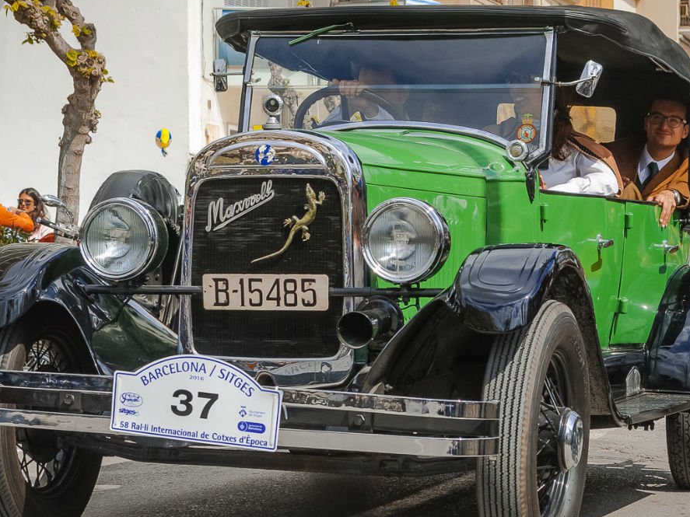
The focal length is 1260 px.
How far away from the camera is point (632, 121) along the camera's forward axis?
706 cm

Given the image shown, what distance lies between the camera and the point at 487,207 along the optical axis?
199 inches

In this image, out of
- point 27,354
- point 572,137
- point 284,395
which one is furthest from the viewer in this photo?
point 572,137

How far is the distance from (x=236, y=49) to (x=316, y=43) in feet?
2.30

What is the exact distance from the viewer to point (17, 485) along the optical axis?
4.69 metres

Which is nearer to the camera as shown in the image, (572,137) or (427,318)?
(427,318)

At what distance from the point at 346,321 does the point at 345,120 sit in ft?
5.54

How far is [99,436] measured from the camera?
4.54m

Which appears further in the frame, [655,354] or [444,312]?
[655,354]

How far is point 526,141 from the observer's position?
5430 millimetres

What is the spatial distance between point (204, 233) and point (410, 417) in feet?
3.82

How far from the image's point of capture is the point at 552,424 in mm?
4466

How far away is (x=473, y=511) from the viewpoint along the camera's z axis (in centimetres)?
553

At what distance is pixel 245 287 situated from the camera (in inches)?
181

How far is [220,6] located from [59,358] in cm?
1684

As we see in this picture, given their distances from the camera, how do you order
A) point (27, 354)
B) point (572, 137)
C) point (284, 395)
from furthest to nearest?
point (572, 137) → point (27, 354) → point (284, 395)

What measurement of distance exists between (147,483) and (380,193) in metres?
2.46

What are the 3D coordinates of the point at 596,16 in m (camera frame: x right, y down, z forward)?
(1.11, -1.07, 5.57)

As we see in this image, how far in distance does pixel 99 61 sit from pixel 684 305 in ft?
23.6

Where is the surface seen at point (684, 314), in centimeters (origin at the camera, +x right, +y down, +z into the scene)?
(166, 27, 611)

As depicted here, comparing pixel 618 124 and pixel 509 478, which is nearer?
pixel 509 478

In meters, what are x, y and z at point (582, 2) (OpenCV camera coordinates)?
(7.68, -8.29, 40.87)

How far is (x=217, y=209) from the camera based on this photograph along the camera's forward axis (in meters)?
4.62
